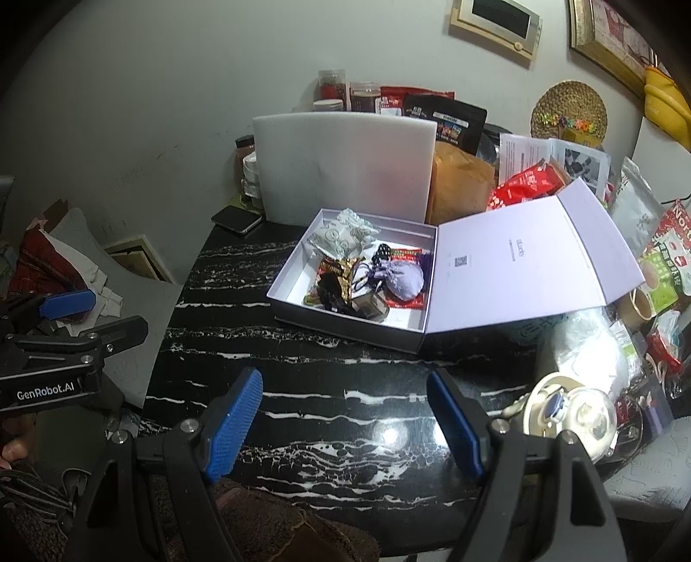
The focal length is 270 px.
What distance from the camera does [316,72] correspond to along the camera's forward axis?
17.35 inches

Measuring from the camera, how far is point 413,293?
0.388 metres

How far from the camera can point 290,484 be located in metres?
0.260

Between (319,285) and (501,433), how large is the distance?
0.337m

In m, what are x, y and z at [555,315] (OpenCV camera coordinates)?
(0.223, 0.018, 0.214)

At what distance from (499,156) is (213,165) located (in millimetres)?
730

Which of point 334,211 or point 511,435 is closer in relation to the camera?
point 511,435

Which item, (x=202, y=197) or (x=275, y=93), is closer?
(x=275, y=93)

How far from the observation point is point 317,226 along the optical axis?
0.487 meters

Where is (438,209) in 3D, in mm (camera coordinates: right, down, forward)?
(172, -162, 439)

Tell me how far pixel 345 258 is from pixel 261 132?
12.00 inches

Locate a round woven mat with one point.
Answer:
(567, 110)

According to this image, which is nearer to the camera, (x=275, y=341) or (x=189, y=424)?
(x=189, y=424)

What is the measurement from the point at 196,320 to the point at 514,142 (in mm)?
714

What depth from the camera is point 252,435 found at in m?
0.302

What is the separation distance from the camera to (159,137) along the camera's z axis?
519 millimetres

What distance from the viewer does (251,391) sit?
101mm

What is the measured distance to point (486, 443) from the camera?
2.52 inches
